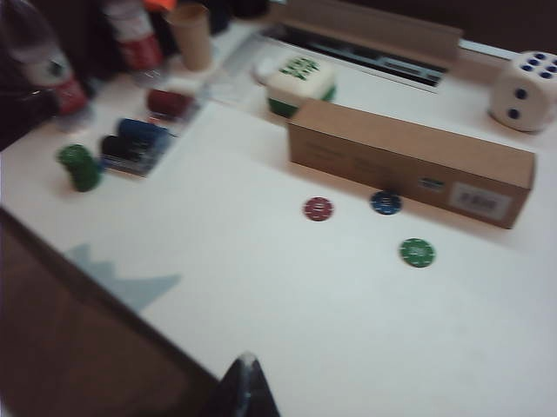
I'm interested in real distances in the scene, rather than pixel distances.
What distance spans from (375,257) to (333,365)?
0.436ft

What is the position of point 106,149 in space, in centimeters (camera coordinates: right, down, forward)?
(-25.1, -8.2, 56.5)

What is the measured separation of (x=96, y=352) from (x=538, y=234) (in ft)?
3.686

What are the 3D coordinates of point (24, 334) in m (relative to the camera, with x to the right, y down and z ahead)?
(-0.767, 0.377, 1.176)

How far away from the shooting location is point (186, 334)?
41.4 centimetres

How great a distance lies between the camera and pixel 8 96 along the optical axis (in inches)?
8.35

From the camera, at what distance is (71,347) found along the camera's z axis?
1139mm

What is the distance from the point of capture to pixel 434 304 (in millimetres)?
415

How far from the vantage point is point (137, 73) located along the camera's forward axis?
2.282 feet

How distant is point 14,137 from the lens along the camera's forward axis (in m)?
0.223

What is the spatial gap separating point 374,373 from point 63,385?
1027mm

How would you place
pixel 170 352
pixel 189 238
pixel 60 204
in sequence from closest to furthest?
pixel 189 238 → pixel 60 204 → pixel 170 352

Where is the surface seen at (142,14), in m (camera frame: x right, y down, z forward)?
(-0.226, -0.309, 0.636)

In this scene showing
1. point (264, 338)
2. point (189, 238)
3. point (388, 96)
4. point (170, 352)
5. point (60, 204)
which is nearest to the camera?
point (264, 338)

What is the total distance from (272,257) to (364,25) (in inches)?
20.64

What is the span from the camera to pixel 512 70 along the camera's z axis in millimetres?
542

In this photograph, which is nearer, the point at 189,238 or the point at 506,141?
the point at 189,238

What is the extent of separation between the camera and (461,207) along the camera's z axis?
0.477 meters

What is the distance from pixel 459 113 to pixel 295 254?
0.354 meters

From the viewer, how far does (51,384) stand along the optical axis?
3.536 ft

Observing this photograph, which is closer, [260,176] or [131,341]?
[260,176]

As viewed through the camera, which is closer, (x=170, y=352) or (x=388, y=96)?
(x=388, y=96)

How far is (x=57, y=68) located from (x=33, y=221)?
228 millimetres
